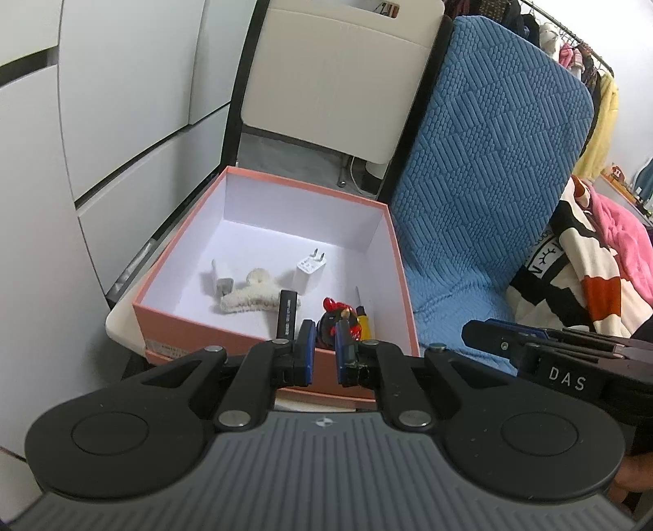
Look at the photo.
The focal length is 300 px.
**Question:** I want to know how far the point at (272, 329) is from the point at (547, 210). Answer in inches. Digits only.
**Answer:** 24.4

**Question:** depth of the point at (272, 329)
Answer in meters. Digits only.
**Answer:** 0.465

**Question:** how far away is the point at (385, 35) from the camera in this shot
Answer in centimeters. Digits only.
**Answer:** 38.9

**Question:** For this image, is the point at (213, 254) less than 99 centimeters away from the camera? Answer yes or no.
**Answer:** yes

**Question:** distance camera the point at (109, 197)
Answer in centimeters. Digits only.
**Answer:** 42.9

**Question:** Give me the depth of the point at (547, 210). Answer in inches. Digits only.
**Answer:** 21.4

